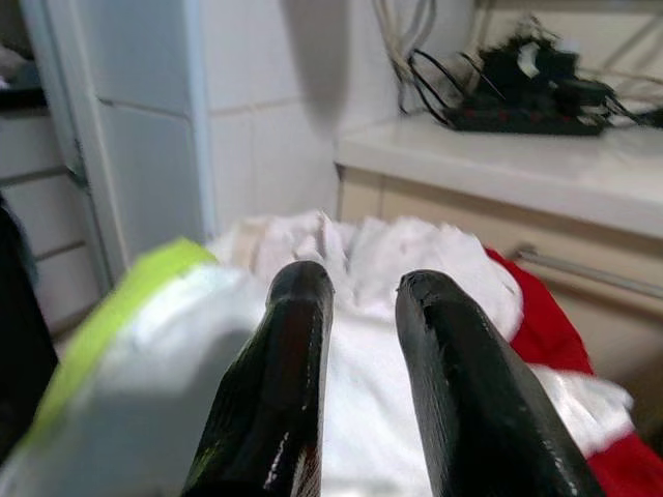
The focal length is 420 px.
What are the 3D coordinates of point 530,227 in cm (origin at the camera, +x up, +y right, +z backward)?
(1.8, 22.7, -47.0)

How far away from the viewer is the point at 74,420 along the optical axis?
140mm

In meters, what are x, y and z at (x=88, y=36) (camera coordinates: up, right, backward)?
(0.186, -0.216, -0.376)

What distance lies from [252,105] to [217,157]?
55 millimetres

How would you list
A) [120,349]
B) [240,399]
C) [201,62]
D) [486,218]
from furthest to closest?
[486,218], [201,62], [120,349], [240,399]

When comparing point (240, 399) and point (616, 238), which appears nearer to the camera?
point (240, 399)

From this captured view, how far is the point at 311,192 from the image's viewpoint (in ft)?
1.592

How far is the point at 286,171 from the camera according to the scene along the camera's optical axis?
42.8 centimetres

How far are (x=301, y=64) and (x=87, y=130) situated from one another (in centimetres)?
22.5

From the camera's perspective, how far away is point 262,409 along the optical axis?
5.9cm

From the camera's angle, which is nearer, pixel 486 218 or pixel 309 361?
pixel 309 361

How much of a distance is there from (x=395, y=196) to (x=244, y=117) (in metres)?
0.258

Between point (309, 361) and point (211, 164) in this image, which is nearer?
point (309, 361)

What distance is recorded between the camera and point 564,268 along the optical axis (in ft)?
1.506

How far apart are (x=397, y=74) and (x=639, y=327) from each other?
16.64 inches

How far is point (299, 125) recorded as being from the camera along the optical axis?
0.427 meters

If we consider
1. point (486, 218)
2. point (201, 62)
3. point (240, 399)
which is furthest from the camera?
point (486, 218)

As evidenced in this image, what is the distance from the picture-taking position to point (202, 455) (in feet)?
0.183

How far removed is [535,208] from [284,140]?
11.15 inches

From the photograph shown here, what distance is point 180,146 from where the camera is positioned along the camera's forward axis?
38.9 centimetres

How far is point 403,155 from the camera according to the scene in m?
0.527

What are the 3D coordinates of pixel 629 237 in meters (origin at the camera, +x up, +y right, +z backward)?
(0.006, 0.306, -0.424)

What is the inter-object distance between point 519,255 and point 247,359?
18.84 inches
